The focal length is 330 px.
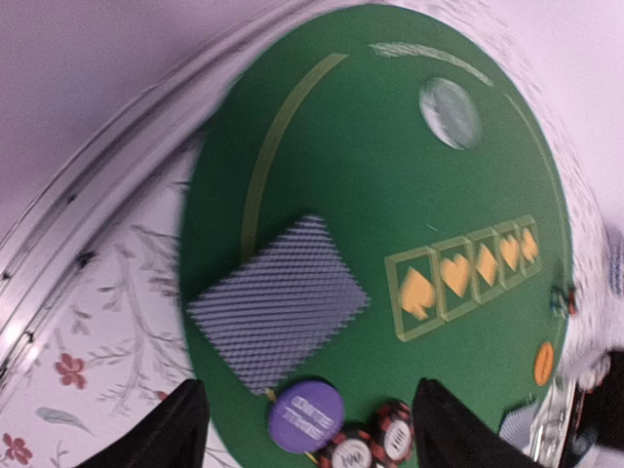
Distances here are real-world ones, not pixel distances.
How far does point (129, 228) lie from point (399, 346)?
177mm

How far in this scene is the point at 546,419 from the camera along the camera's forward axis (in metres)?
0.318

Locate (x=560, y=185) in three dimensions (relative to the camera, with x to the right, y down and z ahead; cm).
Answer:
(34.5, -6.1, 36.5)

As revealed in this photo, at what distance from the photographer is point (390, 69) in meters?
0.230

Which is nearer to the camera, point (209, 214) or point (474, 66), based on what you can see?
point (209, 214)

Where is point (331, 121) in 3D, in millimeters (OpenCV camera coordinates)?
(14, -68, 200)

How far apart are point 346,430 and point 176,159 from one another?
184mm

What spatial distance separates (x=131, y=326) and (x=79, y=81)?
0.425 ft

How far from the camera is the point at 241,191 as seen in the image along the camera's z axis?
170mm

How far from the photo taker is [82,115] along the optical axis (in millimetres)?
135

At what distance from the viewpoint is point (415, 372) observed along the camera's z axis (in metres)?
0.211

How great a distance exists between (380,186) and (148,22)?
0.178 metres

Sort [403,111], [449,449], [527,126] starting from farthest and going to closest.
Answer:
1. [527,126]
2. [403,111]
3. [449,449]

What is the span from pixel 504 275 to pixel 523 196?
9.6cm

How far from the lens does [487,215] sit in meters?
0.266

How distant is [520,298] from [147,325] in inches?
12.68

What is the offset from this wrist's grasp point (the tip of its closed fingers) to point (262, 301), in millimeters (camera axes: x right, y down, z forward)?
(-23, -16, 66)

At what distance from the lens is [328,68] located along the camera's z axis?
20.3cm

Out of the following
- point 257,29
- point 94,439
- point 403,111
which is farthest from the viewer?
point 403,111

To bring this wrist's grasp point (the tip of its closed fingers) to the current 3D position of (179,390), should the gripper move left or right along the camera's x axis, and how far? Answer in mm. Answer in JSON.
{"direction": "left", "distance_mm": 37}

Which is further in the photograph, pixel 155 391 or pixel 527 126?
pixel 527 126

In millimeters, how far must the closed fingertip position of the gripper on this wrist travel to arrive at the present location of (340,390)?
102

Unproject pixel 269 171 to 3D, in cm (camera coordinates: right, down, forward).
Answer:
(-2.1, -3.2, 17.8)

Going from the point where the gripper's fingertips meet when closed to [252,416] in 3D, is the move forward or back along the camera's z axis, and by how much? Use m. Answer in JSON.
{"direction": "forward", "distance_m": 0.064}

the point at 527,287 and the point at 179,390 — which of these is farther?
the point at 527,287

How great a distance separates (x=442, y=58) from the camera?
0.867ft

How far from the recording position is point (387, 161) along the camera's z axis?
0.217 meters
